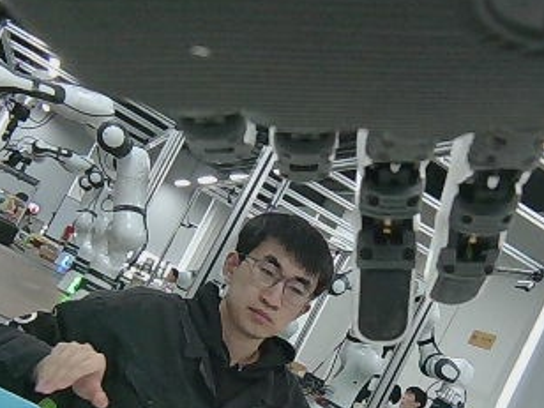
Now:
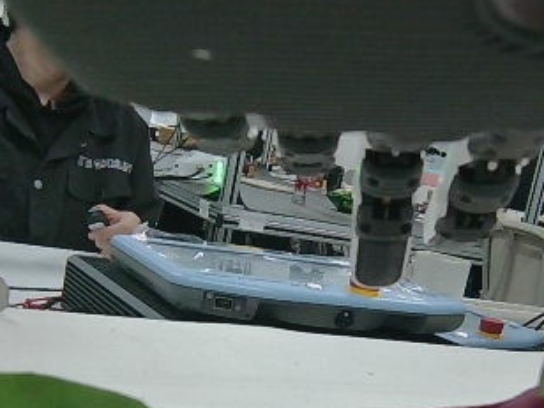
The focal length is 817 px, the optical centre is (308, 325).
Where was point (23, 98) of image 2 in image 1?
[217, 354]
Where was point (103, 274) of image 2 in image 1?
out of view
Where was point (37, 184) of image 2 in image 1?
out of view
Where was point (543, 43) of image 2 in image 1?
on the gripper
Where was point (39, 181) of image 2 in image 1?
out of view
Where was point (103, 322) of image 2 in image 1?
out of view
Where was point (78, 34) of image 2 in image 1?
on the gripper
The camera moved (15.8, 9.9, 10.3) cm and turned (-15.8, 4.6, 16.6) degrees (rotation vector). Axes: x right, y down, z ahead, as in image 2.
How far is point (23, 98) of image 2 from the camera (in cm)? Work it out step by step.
In image 1: (217, 354)
Lens distortion: small
With the camera's turn undone = (217, 354) rotated by (15.8, -4.6, -16.6) degrees = (127, 163)
Parallax in x = 127 - 23 = 104 px
Pixels from centre = 127 - 308 = -181 px
Depth = (focal length * move right - pixels from centre * move ahead) / parallax = (817 * 15.8 - (-181) * 10.3) / 104 = (12908.6 - (-1864.3)) / 104 = 14772.9 / 104 = 142.0 cm
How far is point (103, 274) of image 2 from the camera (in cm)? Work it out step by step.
In image 1: out of view, so can't triangulate
Depth by eye ≈ 76.6 cm
